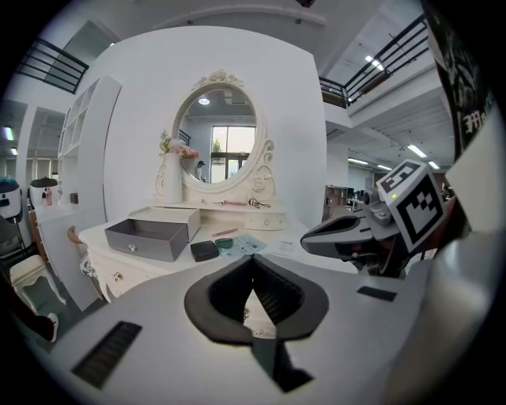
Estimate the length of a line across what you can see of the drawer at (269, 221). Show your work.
Real size: about 16.7 cm
Edges: (245, 221), (285, 221)
Apparent size = 285 - 245 = 40 px
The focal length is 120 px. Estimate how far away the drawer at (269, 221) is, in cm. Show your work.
Distance = focal length * real size / apparent size = 120 * 16.7 / 40 = 50.1 cm
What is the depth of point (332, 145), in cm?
323.2
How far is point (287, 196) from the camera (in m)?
0.609
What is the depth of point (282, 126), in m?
0.561
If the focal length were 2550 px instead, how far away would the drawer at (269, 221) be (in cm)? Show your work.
Distance = focal length * real size / apparent size = 2550 * 16.7 / 40 = 1064.6 cm
